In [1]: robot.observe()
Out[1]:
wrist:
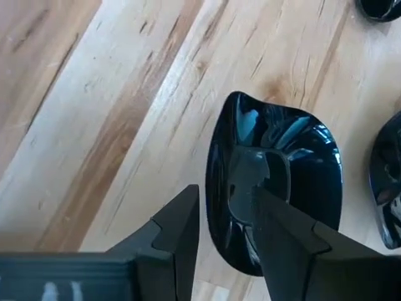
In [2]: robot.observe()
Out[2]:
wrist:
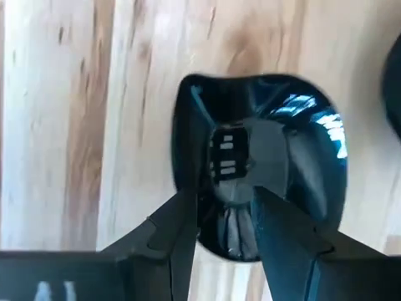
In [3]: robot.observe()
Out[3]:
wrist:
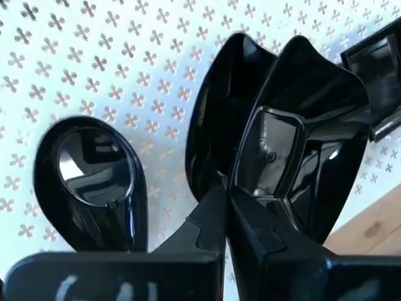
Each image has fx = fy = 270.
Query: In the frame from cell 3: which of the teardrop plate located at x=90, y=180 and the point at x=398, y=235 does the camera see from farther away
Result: point at x=398, y=235
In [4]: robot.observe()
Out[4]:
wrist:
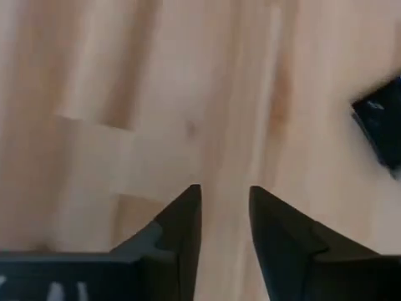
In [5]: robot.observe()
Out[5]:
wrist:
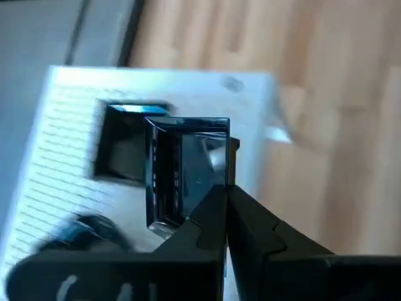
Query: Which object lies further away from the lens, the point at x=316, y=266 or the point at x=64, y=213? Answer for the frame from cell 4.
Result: point at x=64, y=213
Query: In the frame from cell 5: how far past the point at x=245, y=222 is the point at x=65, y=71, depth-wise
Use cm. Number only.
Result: 19.7
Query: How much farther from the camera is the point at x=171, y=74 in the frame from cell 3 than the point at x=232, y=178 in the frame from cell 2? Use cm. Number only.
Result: 3.3
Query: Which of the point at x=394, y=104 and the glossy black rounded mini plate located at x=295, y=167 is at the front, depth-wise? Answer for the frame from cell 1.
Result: glossy black rounded mini plate located at x=295, y=167
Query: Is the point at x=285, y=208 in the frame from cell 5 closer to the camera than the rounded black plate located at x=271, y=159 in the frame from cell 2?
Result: No.
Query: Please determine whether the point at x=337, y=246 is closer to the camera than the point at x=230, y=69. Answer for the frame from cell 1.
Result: Yes.
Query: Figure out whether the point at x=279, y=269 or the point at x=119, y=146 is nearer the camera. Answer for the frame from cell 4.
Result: point at x=279, y=269
